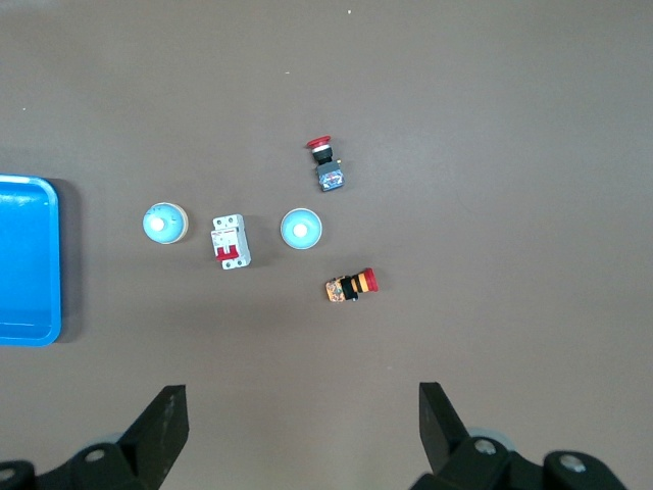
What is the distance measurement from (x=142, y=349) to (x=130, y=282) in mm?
114

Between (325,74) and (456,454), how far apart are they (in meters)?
0.58

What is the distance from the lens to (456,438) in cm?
11.3

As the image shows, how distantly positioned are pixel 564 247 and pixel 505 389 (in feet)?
0.83

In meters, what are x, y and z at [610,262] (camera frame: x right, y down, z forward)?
(0.456, 0.026, 0.633)

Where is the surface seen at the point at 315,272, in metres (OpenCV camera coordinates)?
(-0.021, 0.041, 0.633)

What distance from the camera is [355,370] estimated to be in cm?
65.3

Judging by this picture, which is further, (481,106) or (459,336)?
(459,336)

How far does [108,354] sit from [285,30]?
58.8 centimetres

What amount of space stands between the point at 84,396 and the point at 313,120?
592 mm

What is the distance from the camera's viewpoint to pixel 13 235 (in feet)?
2.03

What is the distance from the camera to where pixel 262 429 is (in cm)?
66.5

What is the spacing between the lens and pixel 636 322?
64.5 cm

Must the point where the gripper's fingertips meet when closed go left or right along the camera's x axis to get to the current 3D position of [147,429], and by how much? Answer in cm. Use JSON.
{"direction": "left", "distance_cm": 4.3}

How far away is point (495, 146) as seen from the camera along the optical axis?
24.00 inches

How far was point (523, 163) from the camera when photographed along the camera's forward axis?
61.3cm

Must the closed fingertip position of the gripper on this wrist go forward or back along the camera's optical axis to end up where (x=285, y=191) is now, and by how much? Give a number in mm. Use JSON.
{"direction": "forward", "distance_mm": 453}

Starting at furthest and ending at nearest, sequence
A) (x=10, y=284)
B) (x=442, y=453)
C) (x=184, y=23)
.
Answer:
(x=10, y=284) → (x=184, y=23) → (x=442, y=453)

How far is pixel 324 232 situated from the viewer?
2.050 ft

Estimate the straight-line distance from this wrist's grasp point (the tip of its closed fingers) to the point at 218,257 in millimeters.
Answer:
424

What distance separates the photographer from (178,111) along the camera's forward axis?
0.60 meters

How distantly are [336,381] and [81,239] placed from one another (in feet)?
1.54

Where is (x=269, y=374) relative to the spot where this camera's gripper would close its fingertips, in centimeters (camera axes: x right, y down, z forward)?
(-8.7, 15.1, 48.9)

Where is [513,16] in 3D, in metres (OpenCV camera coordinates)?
(0.277, -0.345, 0.587)

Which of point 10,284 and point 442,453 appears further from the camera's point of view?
point 10,284

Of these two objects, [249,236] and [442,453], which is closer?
[442,453]

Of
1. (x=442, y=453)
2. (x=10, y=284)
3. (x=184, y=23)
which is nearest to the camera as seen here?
(x=442, y=453)
